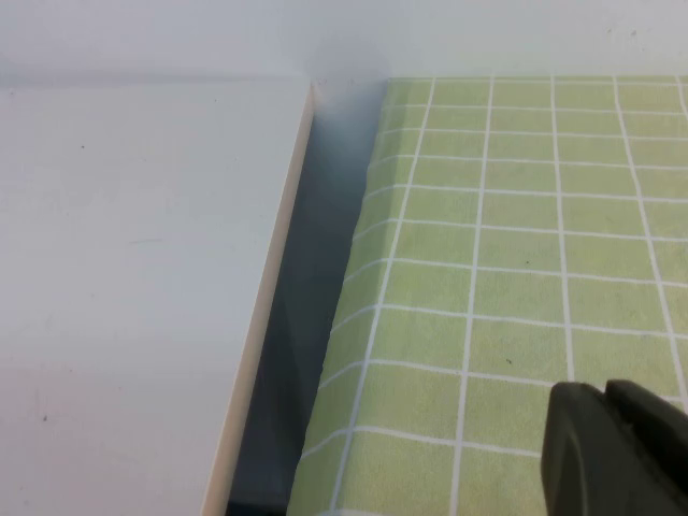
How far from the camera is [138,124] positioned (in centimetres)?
54.8

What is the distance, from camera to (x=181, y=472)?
29.2 cm

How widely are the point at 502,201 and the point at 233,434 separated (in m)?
0.217

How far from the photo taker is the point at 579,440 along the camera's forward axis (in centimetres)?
9.0

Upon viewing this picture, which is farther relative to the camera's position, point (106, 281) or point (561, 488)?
point (106, 281)

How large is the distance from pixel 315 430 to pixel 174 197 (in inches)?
8.90

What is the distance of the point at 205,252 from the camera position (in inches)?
16.21

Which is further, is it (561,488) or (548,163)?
(548,163)

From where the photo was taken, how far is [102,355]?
1.149 ft

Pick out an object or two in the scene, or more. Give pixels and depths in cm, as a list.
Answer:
- white board (129, 290): 38.9 cm

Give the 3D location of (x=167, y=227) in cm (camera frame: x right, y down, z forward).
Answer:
(-11.5, -2.6, 43.4)

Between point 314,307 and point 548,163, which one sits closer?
point 548,163

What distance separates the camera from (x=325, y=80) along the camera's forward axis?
1.847 feet

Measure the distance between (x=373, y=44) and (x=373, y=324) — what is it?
0.295 meters

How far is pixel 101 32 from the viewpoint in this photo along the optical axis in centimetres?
55.6

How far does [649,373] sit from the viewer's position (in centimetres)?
30.0

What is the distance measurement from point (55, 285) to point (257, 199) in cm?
14.1

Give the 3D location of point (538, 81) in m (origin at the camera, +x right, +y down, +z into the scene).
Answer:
(0.161, -0.151, 0.533)
